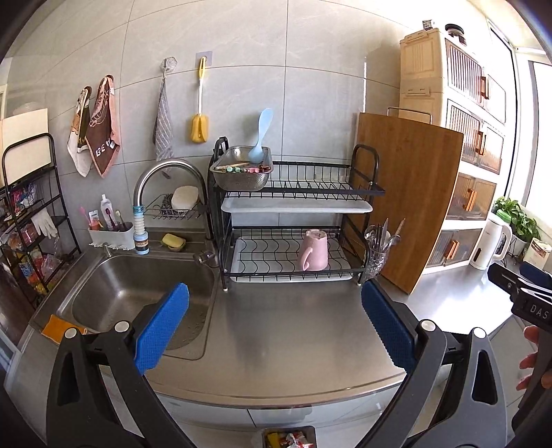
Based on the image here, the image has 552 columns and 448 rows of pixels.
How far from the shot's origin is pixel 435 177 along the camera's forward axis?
16.55 inches

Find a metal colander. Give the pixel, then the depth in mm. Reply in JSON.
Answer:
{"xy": [242, 182], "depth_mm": 382}

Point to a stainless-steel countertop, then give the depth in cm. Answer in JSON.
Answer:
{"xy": [293, 331], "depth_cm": 46.0}

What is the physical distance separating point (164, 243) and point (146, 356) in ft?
2.523

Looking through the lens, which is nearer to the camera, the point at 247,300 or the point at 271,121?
the point at 247,300

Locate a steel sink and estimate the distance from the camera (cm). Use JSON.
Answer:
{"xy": [138, 289], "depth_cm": 74.7}

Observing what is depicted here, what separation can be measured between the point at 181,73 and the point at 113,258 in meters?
0.736

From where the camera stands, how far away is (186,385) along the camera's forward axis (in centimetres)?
30.8

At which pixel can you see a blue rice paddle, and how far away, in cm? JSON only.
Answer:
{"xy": [260, 134], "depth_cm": 57.5}

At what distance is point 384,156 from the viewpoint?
54.3 centimetres

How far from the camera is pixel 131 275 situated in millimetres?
725

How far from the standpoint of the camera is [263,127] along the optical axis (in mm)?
572

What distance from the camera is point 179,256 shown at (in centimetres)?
71.0

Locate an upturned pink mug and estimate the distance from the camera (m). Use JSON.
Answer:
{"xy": [314, 249], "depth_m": 0.581}

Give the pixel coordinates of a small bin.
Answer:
(290, 437)

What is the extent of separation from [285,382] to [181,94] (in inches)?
32.34

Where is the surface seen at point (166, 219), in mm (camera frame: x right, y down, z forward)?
(-430, -10, 751)

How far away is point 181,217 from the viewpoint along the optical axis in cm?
57.1

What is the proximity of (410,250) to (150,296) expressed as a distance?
3.199 feet

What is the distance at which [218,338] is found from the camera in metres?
0.429

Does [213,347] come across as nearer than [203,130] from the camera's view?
Yes

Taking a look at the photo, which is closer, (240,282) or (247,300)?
(247,300)

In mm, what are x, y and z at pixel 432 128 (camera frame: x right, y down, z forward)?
(390, -235, 387)
